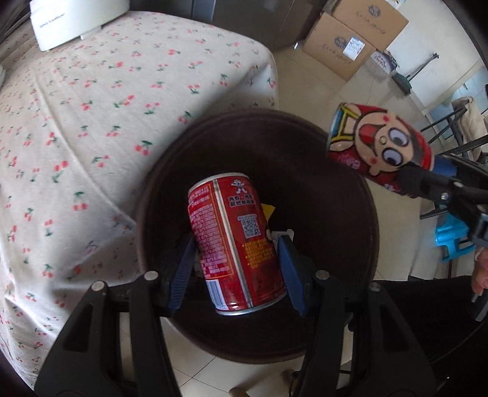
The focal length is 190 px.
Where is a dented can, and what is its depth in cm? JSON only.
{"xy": [239, 264], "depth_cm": 9.7}
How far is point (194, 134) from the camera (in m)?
0.153
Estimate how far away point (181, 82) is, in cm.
13.8
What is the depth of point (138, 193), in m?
0.125
